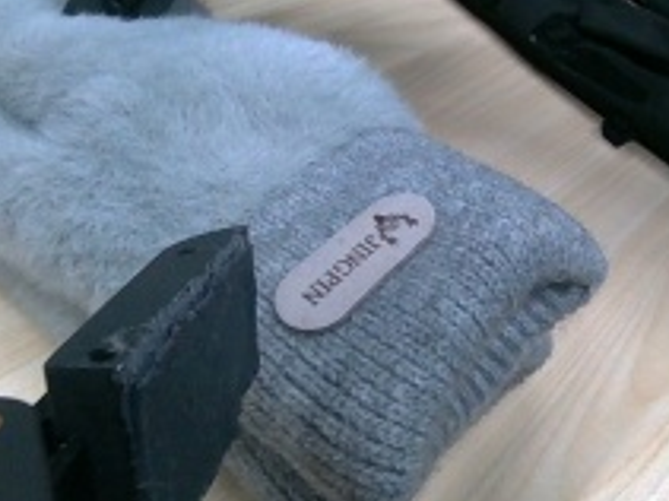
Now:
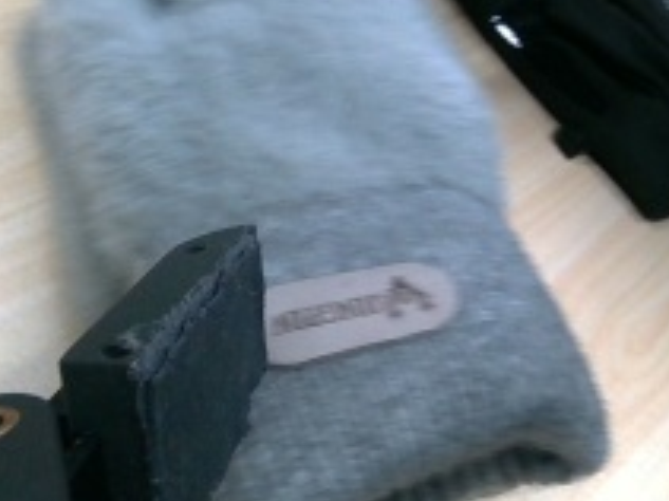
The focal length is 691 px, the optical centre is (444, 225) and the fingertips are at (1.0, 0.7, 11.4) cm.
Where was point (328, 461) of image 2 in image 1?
[414, 365]
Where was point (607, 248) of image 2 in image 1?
[664, 220]
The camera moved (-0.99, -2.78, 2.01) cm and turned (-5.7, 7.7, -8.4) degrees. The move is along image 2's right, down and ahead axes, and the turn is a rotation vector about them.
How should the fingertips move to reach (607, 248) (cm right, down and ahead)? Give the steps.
Match in image 1: (664, 220)
Lens distortion: small
With the camera's turn undone = (664, 220) rotated by (5.7, -7.7, 8.4) degrees = (570, 177)
Disparity in y = 177 - 248 = -71 px
Pixels from centre = 177 - 225 = -48 px
Depth = (focal length · move down - pixels from centre · move ahead) / disparity = (691 · (-2.78) - (-48) · 2.01) / (-71) = (-1920.98 - (-96.48)) / (-71) = -1824.5 / (-71) = 25.7 cm
Right of the camera = (x - centre x) · depth / focal length = (607 - 444) · 25.7 / 691 = 6.1 cm
Down from the camera = (y - centre y) · depth / focal length = (248 - 225) · 25.7 / 691 = 0.9 cm
From the fingertips = (right, down, depth) - fingertips = (6.1, 0.9, 25.7) - (1.0, 0.7, 11.4) = (5.1, 0.2, 14.3) cm
Would the fingertips close on that exact spot? no
